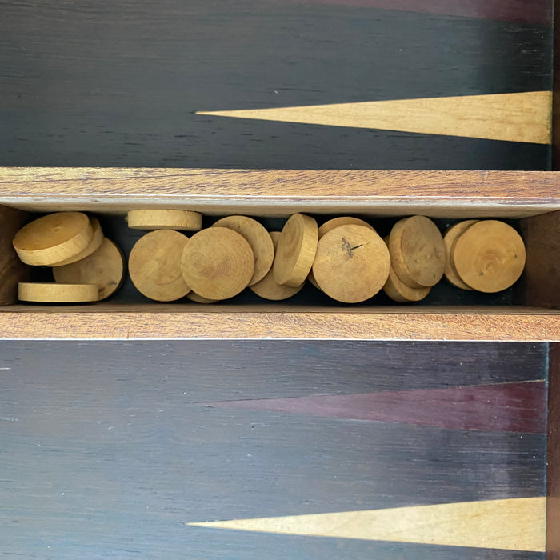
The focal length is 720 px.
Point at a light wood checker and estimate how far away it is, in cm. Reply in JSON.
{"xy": [54, 238], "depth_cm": 27.0}
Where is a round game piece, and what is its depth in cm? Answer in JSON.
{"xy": [58, 293], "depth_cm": 26.8}
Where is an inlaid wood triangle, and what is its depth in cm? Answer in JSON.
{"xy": [419, 524], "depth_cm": 31.2}
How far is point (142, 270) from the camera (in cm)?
28.9
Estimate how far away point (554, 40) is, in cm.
30.6
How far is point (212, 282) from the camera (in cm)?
28.0
